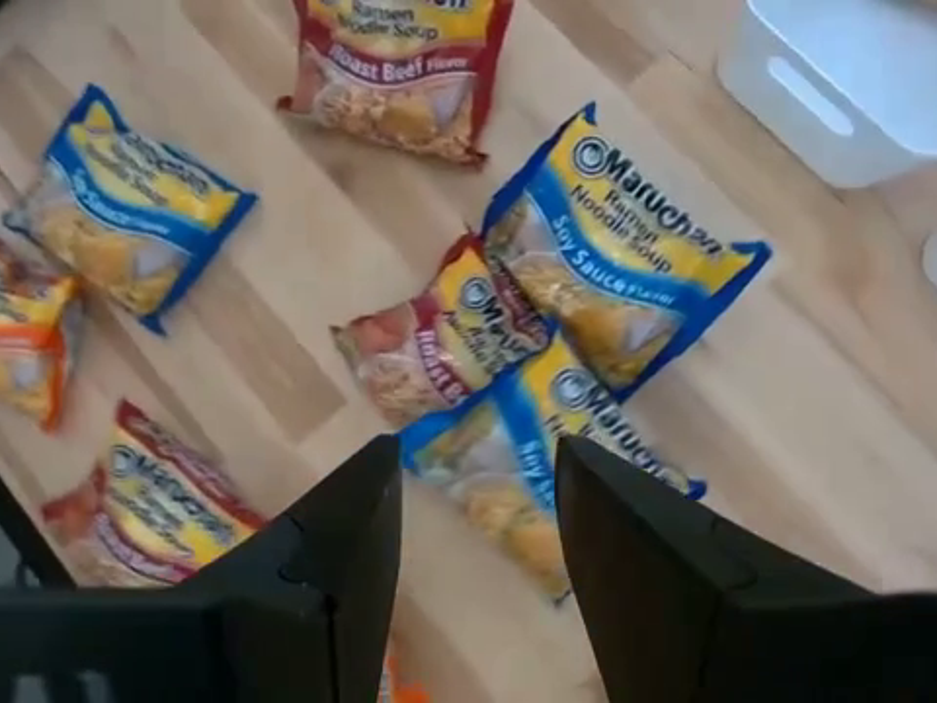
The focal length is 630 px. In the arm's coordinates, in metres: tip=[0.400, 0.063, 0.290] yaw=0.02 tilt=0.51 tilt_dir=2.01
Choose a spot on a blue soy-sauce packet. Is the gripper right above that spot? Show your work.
Blue soy-sauce packet: pixel (619, 254)
Spot straight below the gripper: (538, 433)
Error right in the image ~ 0.046 m
Error up in the image ~ 0.099 m
Image right, in the arm's axes = (cos(yaw), sin(yaw)) = (cos(0.02), sin(0.02)) = (1.000, 0.020)
Image up, in the arm's axes = (-sin(yaw), cos(yaw)) = (-0.020, 1.000)
Move = error right * image right + error up * image up = 0.046 * (1.000, 0.020) + 0.099 * (-0.020, 1.000) = (0.044, 0.100) m
New position = tip + move = (0.400, 0.063) + (0.044, 0.100) = (0.444, 0.163) m
Length of the move = sqrt(0.044**2 + 0.100**2) = 0.109 m
Lined up (within 0.02 m)? 0.109 >= 0.02, so no
